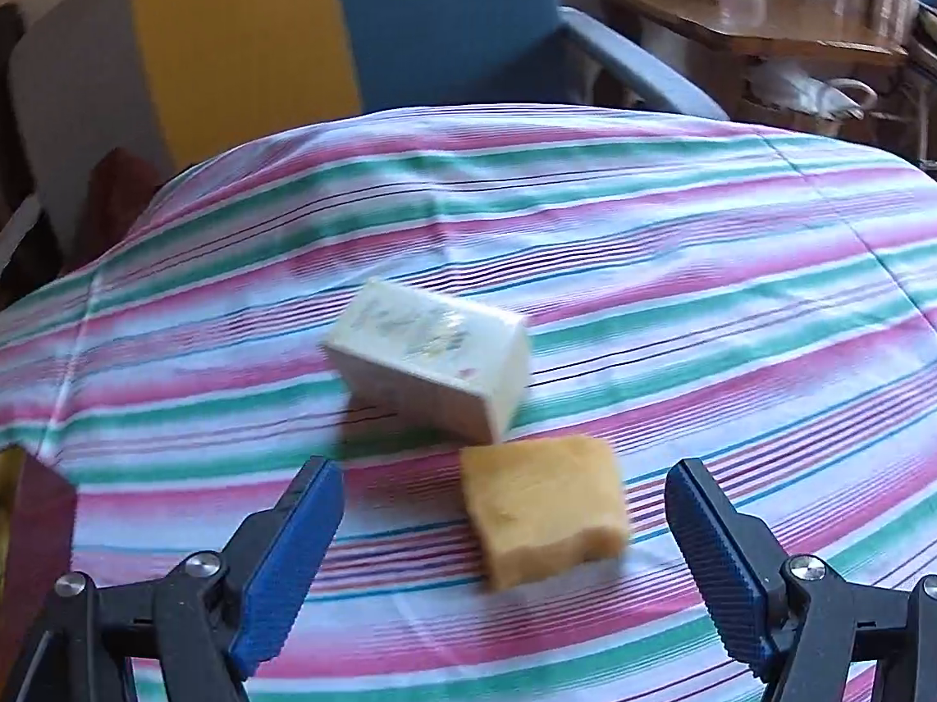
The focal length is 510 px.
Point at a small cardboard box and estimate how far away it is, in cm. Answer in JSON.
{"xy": [445, 360], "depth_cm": 23.2}
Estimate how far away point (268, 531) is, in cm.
8.2
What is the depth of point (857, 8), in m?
0.909
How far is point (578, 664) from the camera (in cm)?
17.6
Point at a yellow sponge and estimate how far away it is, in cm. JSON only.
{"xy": [546, 504], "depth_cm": 19.7}
